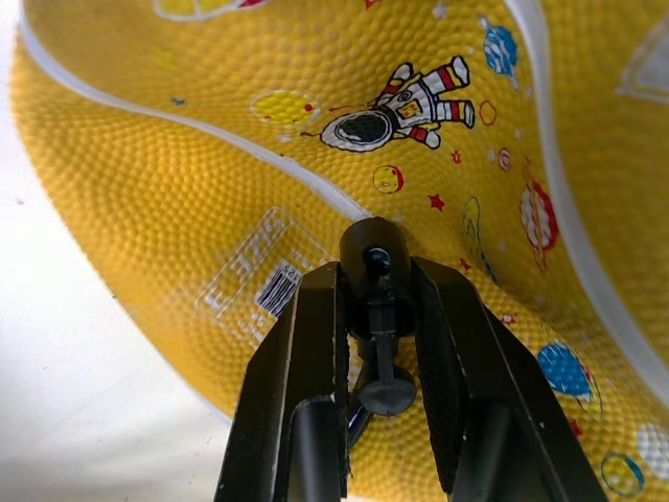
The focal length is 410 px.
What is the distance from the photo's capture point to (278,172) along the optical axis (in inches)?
3.98

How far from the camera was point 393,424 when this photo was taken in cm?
10.5

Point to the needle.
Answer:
(374,274)

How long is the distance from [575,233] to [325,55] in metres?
0.05

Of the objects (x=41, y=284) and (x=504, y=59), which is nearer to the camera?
(x=504, y=59)

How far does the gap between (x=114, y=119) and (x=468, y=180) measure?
0.239 feet

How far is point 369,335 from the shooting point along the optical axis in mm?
91

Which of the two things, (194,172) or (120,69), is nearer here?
(120,69)

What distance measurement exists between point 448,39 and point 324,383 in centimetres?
5.8

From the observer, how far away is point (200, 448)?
0.15m

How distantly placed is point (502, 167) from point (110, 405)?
0.488 feet

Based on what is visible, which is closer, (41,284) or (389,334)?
(389,334)

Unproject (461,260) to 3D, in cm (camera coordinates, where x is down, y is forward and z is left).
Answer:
(0.4, 10.7, -3.3)

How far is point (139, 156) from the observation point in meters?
0.09

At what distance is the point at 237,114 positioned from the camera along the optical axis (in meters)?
0.08

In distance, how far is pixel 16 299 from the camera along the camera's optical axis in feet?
0.45

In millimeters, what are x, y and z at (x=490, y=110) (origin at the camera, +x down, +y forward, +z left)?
(-24, 72, -27)

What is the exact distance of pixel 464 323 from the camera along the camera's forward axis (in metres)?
0.07
